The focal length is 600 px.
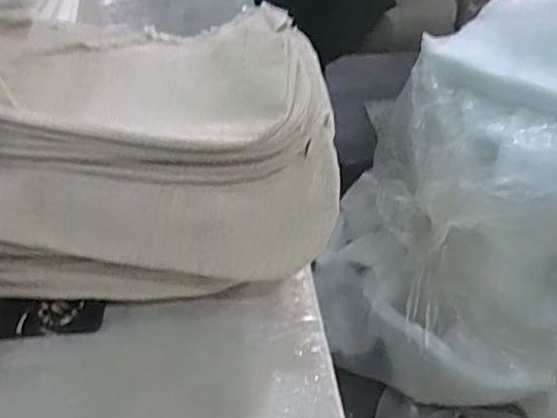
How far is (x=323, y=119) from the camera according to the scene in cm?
72.1

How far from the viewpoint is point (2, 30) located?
765mm

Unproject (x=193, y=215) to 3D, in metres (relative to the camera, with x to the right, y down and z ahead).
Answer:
(-0.099, 0.007, 0.696)

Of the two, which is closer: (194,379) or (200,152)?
(200,152)

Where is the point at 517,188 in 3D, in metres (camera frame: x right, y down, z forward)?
(0.469, -0.040, 1.186)

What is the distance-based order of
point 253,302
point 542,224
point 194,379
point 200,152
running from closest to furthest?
point 200,152
point 194,379
point 253,302
point 542,224

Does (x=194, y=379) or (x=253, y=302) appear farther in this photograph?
(x=253, y=302)

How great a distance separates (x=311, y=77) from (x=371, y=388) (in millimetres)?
1029

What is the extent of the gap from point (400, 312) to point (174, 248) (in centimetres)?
77.6

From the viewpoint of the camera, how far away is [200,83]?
29.90 inches

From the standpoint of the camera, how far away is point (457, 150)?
1290 millimetres

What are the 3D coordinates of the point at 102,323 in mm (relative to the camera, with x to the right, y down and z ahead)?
(-232, 150, 786)

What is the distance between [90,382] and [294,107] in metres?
0.41

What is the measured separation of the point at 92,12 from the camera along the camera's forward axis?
57.17 inches

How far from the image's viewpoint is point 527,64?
51.40 inches

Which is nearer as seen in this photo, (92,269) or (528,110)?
(92,269)

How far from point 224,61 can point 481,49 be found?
804mm

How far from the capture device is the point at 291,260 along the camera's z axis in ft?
2.34

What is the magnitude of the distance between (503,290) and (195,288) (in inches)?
28.16

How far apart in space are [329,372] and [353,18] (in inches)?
48.14

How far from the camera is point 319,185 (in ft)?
2.34

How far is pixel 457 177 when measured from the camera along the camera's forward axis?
1.26 metres

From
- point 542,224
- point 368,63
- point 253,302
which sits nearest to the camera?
point 253,302
